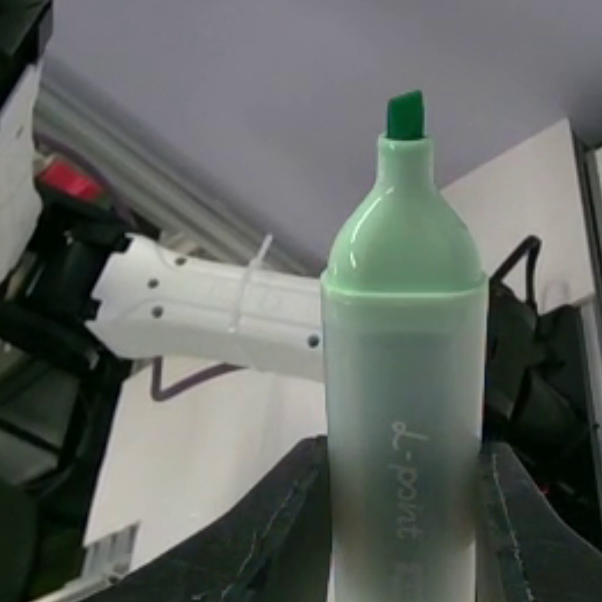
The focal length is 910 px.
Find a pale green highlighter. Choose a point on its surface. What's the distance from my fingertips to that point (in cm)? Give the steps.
Where the fingertips would meet: at (404, 460), depth ≈ 14.9 cm
Pale green highlighter: at (402, 280), depth ≈ 12.6 cm
Forward = object depth - fingertip depth = 12.6 - 14.9 = -2.3 cm
Right of the fingertips ≈ 0.1 cm
Down from the fingertips ≈ -2.8 cm
Total distance = √(forward² + right² + down²) = √((-2.3)² + 0.1² + (-2.8)²) = 3.6 cm
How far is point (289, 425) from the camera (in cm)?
78.9
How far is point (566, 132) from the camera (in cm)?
73.7
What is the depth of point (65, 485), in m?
2.685
